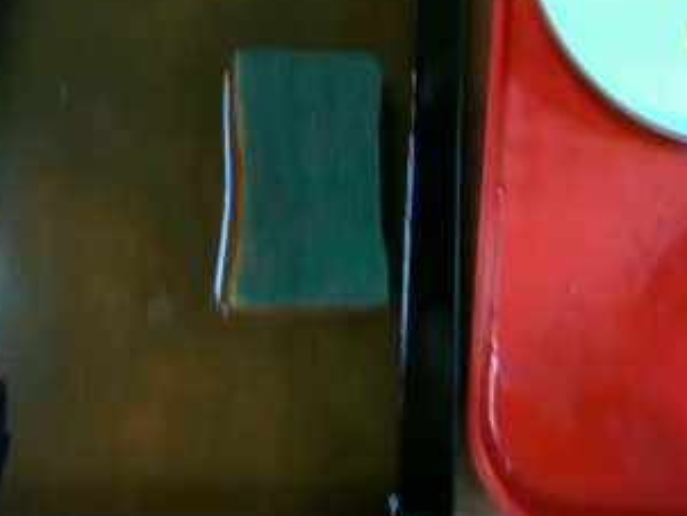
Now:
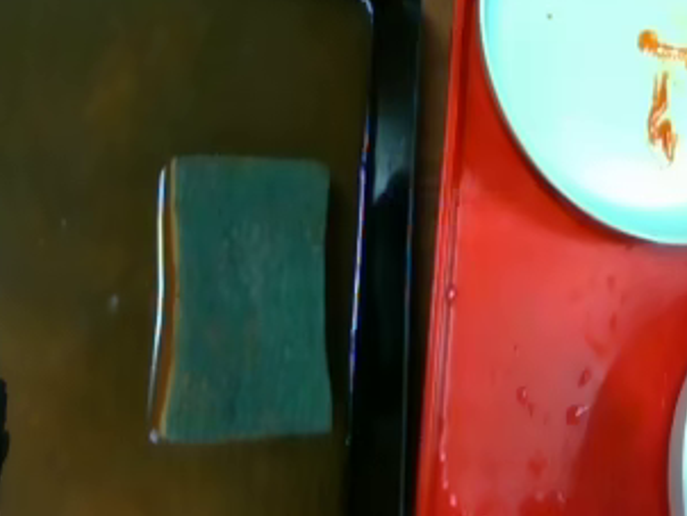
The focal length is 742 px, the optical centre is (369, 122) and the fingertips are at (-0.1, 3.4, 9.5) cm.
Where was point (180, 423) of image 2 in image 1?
[248, 290]
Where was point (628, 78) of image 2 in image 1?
out of view
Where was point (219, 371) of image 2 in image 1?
[283, 244]
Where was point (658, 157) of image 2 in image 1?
out of view
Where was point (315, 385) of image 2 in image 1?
[372, 260]
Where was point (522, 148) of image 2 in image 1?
[566, 54]
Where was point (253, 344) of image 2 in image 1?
[314, 220]
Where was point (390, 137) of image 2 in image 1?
[439, 39]
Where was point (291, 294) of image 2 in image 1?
[349, 176]
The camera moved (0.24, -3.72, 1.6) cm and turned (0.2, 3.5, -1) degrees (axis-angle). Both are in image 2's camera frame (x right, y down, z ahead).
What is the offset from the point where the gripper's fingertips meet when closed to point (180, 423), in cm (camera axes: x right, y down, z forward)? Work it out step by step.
Same point in image 1: (248, 290)
Lens distortion: small
With the camera's turn undone = (248, 290) rotated by (-0.2, -3.5, 1) degrees = (198, 292)
Disparity in y = 292 - 423 = -131 px
Pixels from centre = 292 - 122 = 170 px
Depth = (focal length * move down - pixels from centre * move ahead) / disparity = (742 * (-3.72) - 170 * 1.6) / (-131) = (-2760.24 - 272) / (-131) = -3032.24 / (-131) = 23.1 cm
Right of the camera = (x - centre x) * depth / focal length = (180 - 369) * 23.1 / 742 = -5.9 cm
Down from the camera = (y - centre y) * depth / focal length = (423 - 122) * 23.1 / 742 = 9.4 cm
From the fingertips = (right, down, depth) - fingertips = (-5.9, 9.4, 23.1) - (-0.1, 3.4, 9.5) = (-5.8, 6.0, 13.6) cm
Between the fingers? no
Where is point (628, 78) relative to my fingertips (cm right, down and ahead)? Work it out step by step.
Same point in image 1: out of view, so can't triangulate
Depth by eye: about 32.8 cm
Right of the camera = (x - centre x) * depth / focal length = (628 - 369) * 32.8 / 742 = 11.4 cm
Down from the camera = (y - centre y) * depth / focal length = (78 - 122) * 32.8 / 742 = -1.9 cm
From the fingertips = (right, down, depth) - fingertips = (11.4, -1.9, 32.8) - (-0.1, 3.4, 9.5) = (11.5, -5.3, 23.3) cm
Between the fingers? no
